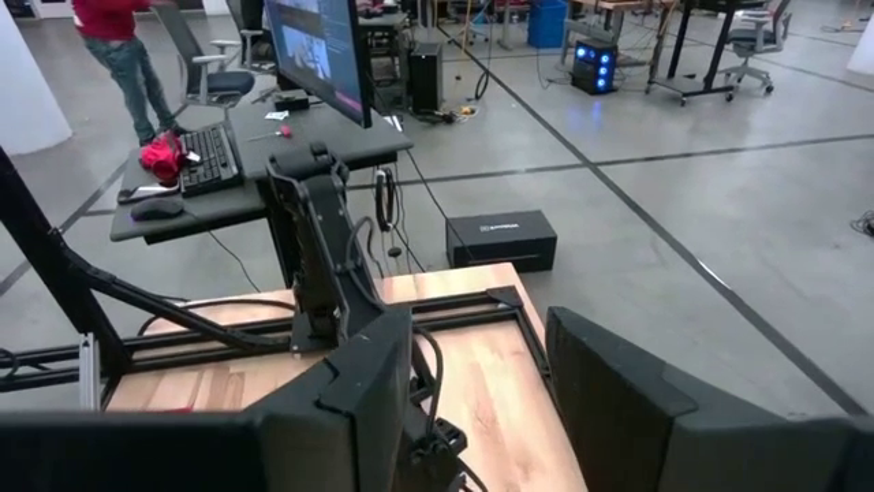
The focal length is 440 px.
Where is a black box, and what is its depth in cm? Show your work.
Position in the image: (514, 238)
Opposite edges: (447, 246), (556, 239)
Size in the image = sqrt((556 - 447)**2 + (246 - 239)**2) = 109 px
True size ~ 54.0 cm
Depth = focal length * true size / size in the image = 440 * 54.0 / 109 = 218.0 cm
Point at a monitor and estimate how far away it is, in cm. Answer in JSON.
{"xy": [320, 47], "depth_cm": 104.7}
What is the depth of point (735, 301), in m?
2.12
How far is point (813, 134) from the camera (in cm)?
369.2
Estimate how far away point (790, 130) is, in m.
3.75
